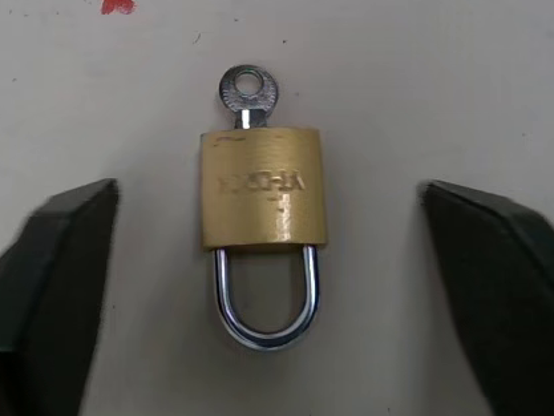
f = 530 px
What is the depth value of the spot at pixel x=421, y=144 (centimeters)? Approximately 10.9 centimetres.
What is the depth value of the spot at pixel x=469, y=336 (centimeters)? Approximately 9.1 centimetres.
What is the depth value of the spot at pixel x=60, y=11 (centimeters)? Approximately 11.5 centimetres.
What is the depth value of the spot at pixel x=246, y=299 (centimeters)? Approximately 10.2 centimetres.
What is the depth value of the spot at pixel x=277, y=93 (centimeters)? Approximately 11.0 centimetres.
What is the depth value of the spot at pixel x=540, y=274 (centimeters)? Approximately 7.2 centimetres.
